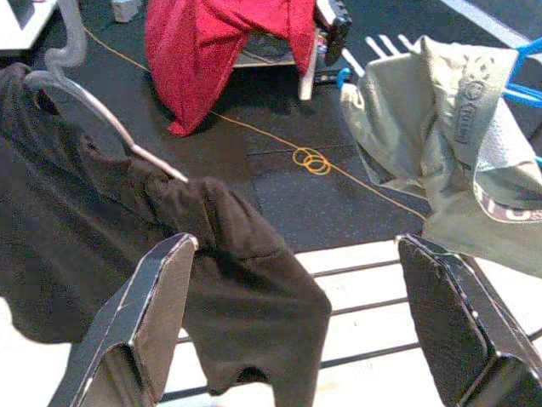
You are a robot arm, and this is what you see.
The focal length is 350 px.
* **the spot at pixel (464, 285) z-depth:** 3.0 inches
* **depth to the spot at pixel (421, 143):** 13.3 inches
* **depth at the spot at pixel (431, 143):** 12.5 inches
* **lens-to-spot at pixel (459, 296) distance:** 3.0 inches
